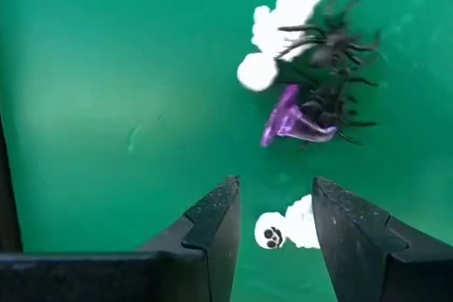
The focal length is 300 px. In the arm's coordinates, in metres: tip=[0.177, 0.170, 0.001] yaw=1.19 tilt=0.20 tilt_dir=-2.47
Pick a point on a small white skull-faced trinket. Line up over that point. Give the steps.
Small white skull-faced trinket: pixel (281, 232)
Spot straight below the gripper: (279, 179)
Gap right in the image ≈ 0.001 m
Gap up in the image ≈ -0.024 m
Image right, in the arm's axes = (cos(yaw), sin(yaw)) = (cos(1.19), sin(1.19)) = (0.372, 0.928)
Image up, in the arm's axes = (-sin(yaw), cos(yaw)) = (-0.928, 0.372)
Move = gap right × image right + gap up × image up = 0.001 × (0.372, 0.928) + (-0.024) × (-0.928, 0.372) = (0.023, -0.008) m
New position = tip + move = (0.177, 0.170) + (0.023, -0.008) = (0.200, 0.162) m
Length of the move = √(0.023² + (-0.008)²) = 0.024 m
Lined up before the move (within 0.02 m)? 0.024 ≥ 0.02, so no
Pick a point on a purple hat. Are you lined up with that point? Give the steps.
Purple hat: pixel (288, 127)
Spot straight below the gripper: (279, 179)
Gap right in the image ≈ 0.004 m
Gap up in the image ≈ 0.023 m
Image right, in the arm's axes = (cos(yaw), sin(yaw)) = (cos(1.19), sin(1.19)) = (0.372, 0.928)
Image up, in the arm's axes = (-sin(yaw), cos(yaw)) = (-0.928, 0.372)
Move = gap right × image right + gap up × image up = 0.004 × (0.372, 0.928) + 0.023 × (-0.928, 0.372) = (-0.020, 0.012) m
New position = tip + move = (0.177, 0.170) + (-0.020, 0.012) = (0.157, 0.182) m
Length of the move = √((-0.020)² + 0.012²) = 0.023 m
Lined up (within 0.02 m)? 0.023 ≥ 0.02, so no
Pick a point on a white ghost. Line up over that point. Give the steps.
White ghost: pixel (276, 35)
Spot straight below the gripper: (279, 179)
Gap right in the image ≈ -0.001 m
Gap up in the image ≈ 0.053 m
Image right, in the arm's axes = (cos(yaw), sin(yaw)) = (cos(1.19), sin(1.19)) = (0.372, 0.928)
Image up, in the arm's axes = (-sin(yaw), cos(yaw)) = (-0.928, 0.372)
Move = gap right × image right + gap up × image up = -0.001 × (0.372, 0.928) + 0.053 × (-0.928, 0.372) = (-0.050, 0.019) m
New position = tip + move = (0.177, 0.170) + (-0.050, 0.019) = (0.127, 0.189) m
Length of the move = √((-0.050)² + 0.019²) = 0.053 m
Lined up before the move (within 0.02 m)? 0.053 ≥ 0.02, so no
